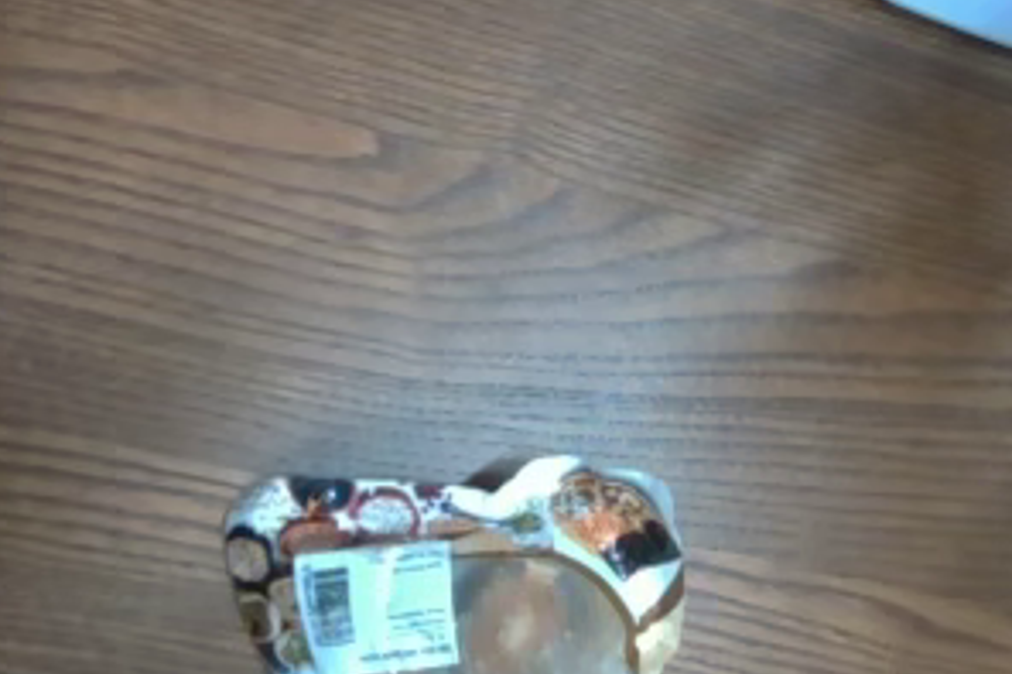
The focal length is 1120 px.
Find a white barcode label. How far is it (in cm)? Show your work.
Pixel: (374, 593)
Edge pixels: (302, 619), (451, 604)
Size in pixels = sqrt((451 - 302)^2 + (619 - 604)^2) = 150 px
True size: about 4.7 cm
Distance = focal length * true size / size in pixels = 1120 * 4.7 / 150 = 35.1 cm
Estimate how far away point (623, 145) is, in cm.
40.5
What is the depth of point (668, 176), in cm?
40.8
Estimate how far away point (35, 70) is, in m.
0.36
